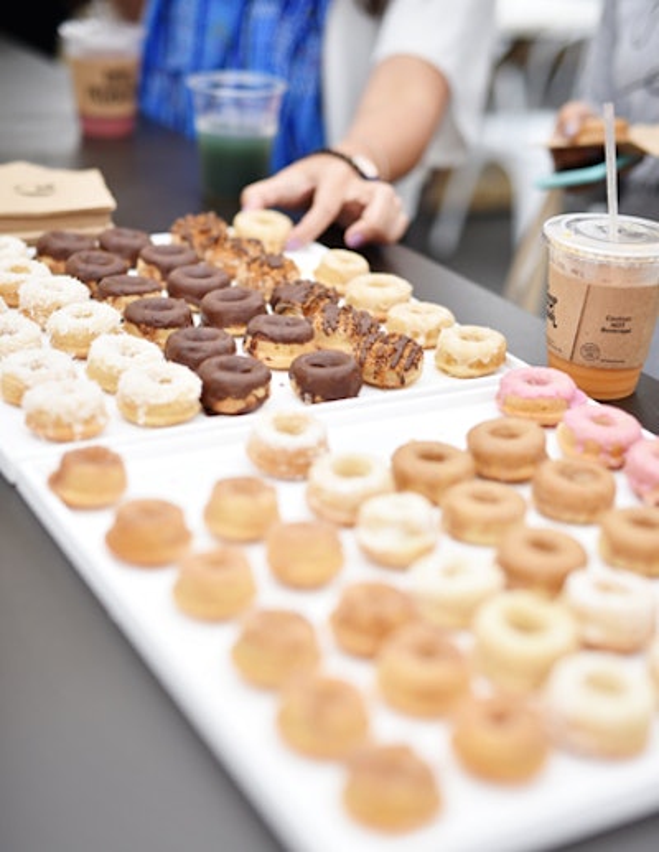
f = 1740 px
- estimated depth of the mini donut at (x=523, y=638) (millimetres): 801
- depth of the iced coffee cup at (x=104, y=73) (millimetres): 1672
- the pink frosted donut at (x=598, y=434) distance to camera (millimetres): 979
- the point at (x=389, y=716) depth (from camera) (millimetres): 780
